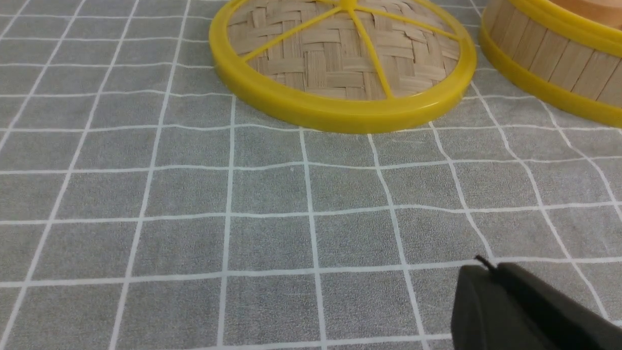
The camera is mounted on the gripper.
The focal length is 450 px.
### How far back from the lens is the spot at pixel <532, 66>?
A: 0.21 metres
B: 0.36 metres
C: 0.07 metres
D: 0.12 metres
B

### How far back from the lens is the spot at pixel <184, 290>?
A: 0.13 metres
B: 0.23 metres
B

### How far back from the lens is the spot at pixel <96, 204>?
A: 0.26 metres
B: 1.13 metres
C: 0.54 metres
A

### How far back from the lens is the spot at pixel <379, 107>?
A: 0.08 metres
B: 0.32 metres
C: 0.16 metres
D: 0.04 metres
B

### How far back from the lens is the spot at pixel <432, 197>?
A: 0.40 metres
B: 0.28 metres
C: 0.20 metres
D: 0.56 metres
B

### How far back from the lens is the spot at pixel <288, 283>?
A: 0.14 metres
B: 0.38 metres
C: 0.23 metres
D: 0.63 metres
C

